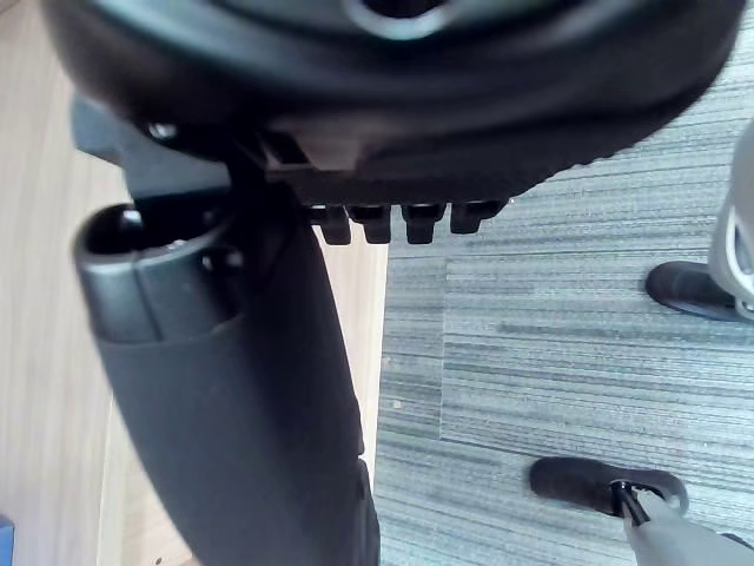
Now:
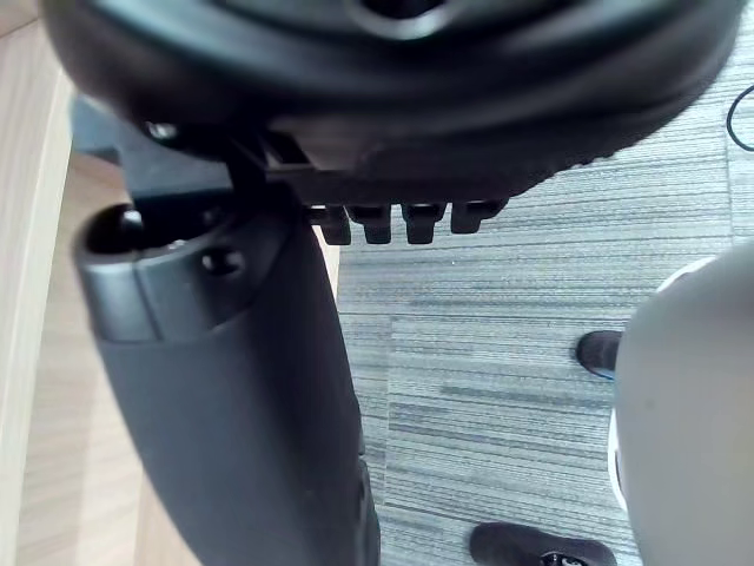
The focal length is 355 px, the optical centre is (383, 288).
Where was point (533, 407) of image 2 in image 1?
[597, 341]
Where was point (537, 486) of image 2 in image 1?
[602, 420]
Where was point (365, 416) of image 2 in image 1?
[421, 357]
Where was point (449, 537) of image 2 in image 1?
[507, 470]
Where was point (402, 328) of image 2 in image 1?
[457, 269]
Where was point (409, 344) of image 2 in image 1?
[465, 285]
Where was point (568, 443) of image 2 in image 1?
[636, 377]
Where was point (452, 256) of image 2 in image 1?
hidden
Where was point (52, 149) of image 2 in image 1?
hidden
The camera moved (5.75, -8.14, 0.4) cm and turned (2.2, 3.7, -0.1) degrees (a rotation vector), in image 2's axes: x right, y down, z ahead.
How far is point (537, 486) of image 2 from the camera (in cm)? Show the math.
In image 1: (602, 420)
Lens distortion: small
With the camera's turn undone = (602, 420) rotated by (-2.2, -3.7, 0.1) degrees = (574, 431)
Parallax in y = 431 − 486 = -55 px
Pixels from centre = 431 − 288 = 143 px
Depth = (focal length × move down − pixels from centre × move ahead) / parallax = (355 × (-8.14) − 143 × 0.4) / (-55) = (-2889.7 − 57.2) / (-55) = -2946.9 / (-55) = 53.6 cm
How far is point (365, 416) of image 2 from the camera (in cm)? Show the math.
In image 1: (421, 357)
Lens distortion: small
With the camera's turn undone = (421, 357) rotated by (-2.2, -3.7, 0.1) degrees = (398, 371)
Parallax in y = 371 − 416 = -45 px
Pixels from centre = 371 − 288 = 83 px
Depth = (focal length × move down − pixels from centre × move ahead) / parallax = (355 × (-8.14) − 83 × 0.4) / (-45) = (-2889.7 − 33.2) / (-45) = -2922.9 / (-45) = 65.0 cm
